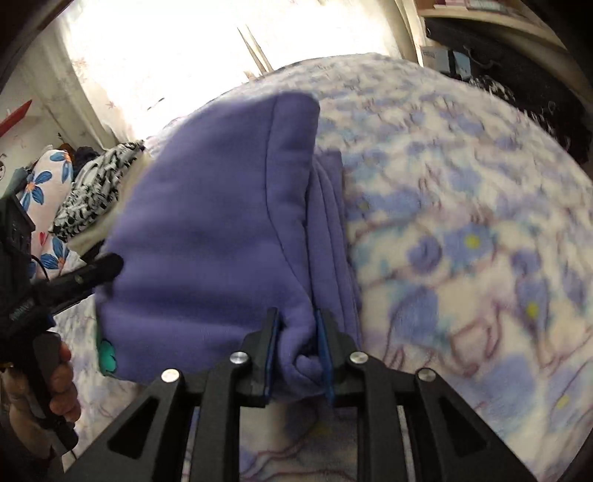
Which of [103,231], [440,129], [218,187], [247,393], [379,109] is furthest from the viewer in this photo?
[103,231]

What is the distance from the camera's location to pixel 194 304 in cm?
12.1

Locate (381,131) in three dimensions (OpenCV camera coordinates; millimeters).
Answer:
(122, -180, 279)

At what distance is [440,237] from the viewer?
0.517ft

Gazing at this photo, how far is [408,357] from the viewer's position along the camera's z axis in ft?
0.403

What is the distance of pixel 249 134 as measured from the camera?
0.176 metres

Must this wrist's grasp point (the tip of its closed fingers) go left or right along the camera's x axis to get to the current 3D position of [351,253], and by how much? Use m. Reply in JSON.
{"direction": "right", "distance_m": 0.044}

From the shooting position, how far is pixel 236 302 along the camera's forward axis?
4.76 inches

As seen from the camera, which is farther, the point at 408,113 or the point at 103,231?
the point at 103,231

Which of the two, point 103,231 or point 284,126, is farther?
point 103,231

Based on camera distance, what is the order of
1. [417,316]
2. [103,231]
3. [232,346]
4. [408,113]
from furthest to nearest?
1. [103,231]
2. [408,113]
3. [417,316]
4. [232,346]

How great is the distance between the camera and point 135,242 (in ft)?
0.455

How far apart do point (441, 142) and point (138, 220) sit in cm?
34.2

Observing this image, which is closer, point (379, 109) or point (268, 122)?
point (268, 122)

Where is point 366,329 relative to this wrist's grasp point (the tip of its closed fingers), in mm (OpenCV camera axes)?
(46, 14, 16)

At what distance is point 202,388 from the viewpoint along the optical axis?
0.065 m

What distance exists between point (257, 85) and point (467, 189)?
93.7 cm

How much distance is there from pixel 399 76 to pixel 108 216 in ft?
2.482

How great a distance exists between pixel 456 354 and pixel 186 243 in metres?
0.190

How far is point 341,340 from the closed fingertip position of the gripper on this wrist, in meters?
0.043

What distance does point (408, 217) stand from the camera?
181 millimetres

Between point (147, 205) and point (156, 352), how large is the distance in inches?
4.66

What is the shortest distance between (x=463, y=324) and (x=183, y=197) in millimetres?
217

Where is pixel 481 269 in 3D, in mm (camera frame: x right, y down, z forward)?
(135, 10, 126)

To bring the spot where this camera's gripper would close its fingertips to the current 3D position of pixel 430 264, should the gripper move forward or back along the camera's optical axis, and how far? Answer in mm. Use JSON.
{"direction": "forward", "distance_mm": 20}

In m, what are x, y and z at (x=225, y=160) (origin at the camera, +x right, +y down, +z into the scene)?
(-0.058, -0.078, 0.168)

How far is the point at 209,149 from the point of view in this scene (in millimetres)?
174
